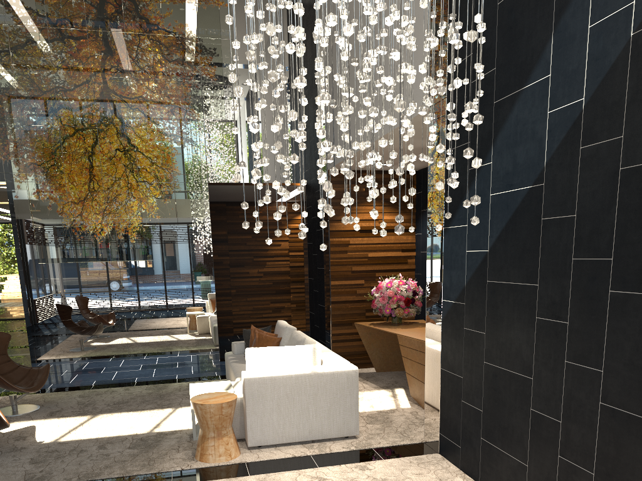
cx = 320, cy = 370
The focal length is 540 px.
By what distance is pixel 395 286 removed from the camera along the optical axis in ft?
22.6

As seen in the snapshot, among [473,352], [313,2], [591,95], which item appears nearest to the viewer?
[591,95]

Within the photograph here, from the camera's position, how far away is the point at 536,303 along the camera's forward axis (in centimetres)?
316

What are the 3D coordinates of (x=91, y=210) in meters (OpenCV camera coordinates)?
(-3.03, -2.11, 7.14)

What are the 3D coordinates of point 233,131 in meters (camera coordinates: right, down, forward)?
(-0.42, -1.15, 2.60)

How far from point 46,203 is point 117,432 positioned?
11.7 feet

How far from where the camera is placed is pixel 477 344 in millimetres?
3842

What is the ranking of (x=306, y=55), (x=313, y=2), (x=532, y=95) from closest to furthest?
(x=532, y=95) < (x=313, y=2) < (x=306, y=55)

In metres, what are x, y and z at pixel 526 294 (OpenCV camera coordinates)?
(1.23, -0.45, 3.24)

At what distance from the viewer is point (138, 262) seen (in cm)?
826

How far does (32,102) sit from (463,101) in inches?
223

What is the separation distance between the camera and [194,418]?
5020 mm

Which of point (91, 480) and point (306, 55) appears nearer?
point (91, 480)

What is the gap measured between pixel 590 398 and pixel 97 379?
269 inches

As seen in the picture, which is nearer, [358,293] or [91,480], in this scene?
[91,480]

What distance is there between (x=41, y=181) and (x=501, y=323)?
6223 millimetres

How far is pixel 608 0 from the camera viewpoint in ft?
8.13

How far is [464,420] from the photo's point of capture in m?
4.11

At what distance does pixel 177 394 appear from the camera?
268 inches

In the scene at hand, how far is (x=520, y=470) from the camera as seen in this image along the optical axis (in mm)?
3446

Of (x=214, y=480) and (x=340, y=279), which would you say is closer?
(x=214, y=480)

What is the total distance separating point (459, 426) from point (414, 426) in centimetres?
112

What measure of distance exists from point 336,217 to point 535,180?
15.1 ft
